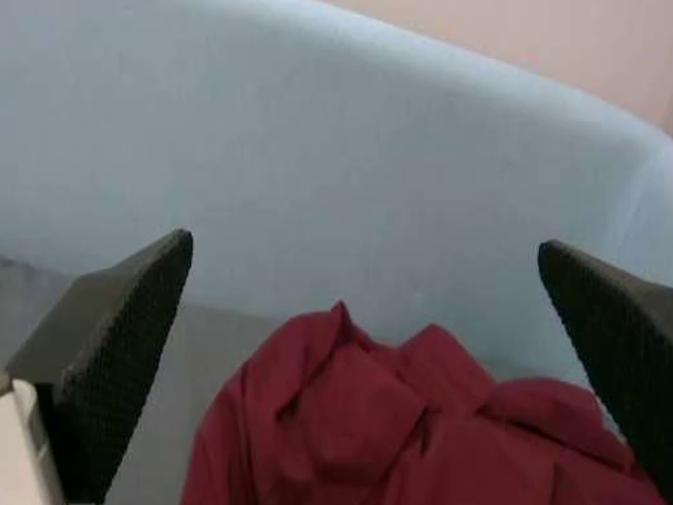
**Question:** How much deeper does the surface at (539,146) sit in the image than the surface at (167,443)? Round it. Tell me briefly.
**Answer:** It's 0.27 m deeper.

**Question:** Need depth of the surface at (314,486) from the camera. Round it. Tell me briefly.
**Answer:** 0.40 m from the camera.

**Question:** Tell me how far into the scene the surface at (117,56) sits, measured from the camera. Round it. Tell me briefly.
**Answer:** Its depth is about 0.58 m.

